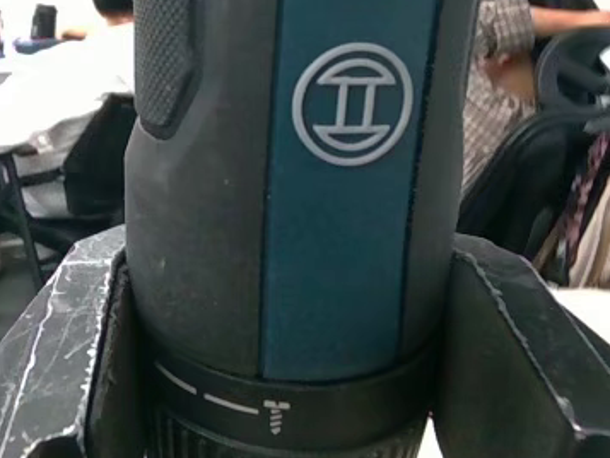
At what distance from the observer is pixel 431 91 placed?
0.214ft

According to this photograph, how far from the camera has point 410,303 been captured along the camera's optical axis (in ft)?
0.248

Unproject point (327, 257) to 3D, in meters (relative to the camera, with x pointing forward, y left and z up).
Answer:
(0.069, -0.002, -0.003)

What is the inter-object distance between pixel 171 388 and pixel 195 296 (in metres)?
0.014

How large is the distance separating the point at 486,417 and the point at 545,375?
12 millimetres

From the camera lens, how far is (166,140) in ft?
0.218

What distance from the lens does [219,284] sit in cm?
6.9

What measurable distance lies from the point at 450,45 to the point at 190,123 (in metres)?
0.026

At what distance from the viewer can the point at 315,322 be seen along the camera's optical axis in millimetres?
71

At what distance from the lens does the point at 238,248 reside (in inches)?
2.65

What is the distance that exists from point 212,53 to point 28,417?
3.7 cm

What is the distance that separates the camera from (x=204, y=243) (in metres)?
0.068

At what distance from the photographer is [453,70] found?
0.216ft

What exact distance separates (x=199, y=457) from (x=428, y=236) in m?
0.037

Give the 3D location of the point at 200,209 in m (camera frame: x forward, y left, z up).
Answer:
(0.067, 0.010, 0.002)

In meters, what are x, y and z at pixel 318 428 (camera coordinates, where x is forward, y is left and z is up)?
(0.077, -0.001, -0.022)

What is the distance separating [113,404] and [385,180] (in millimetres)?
34

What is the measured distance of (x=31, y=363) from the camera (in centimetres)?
6.3
